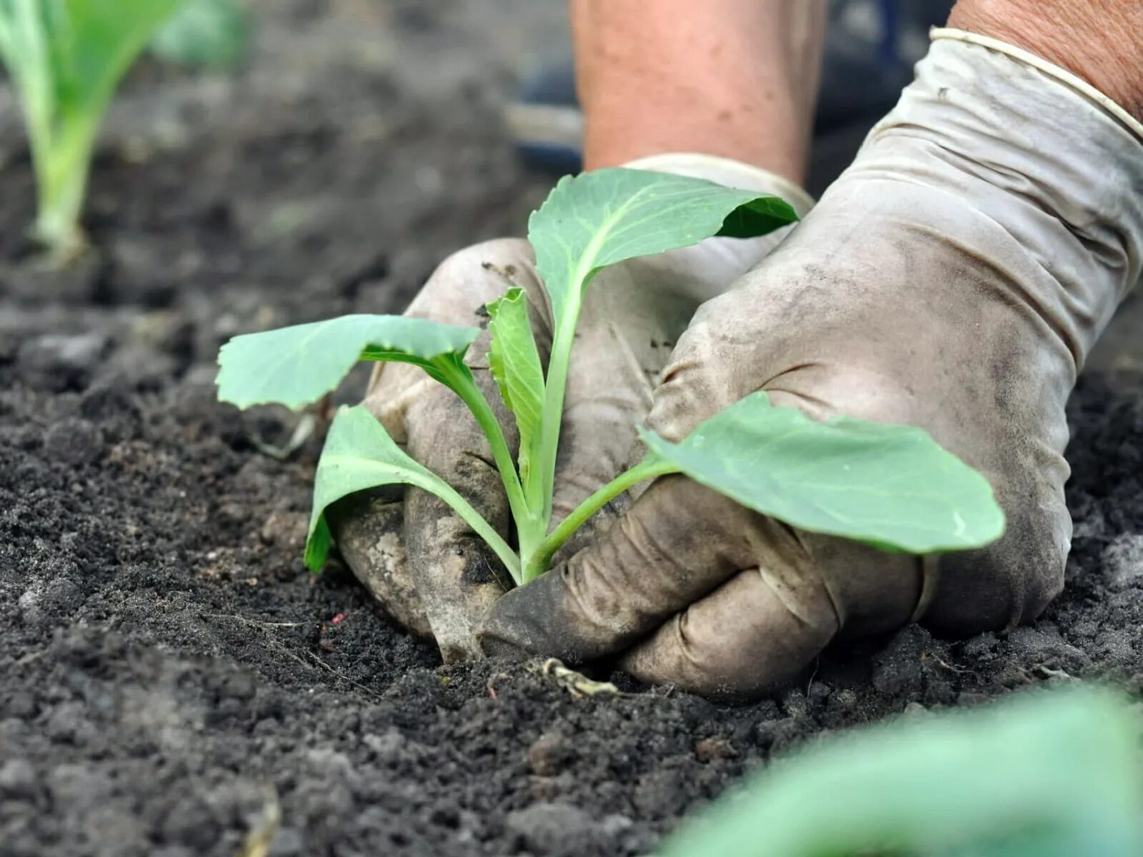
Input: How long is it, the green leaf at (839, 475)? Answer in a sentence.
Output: From one end to the other, the green leaf at (839, 475) is roughly 7.1 cm.
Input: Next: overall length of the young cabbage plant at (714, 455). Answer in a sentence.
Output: The maximum extent of the young cabbage plant at (714, 455) is roughly 15.7 cm.
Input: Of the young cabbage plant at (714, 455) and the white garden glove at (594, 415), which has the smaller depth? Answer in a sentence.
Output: Comparing the young cabbage plant at (714, 455) with the white garden glove at (594, 415), the nearer to the camera is the young cabbage plant.
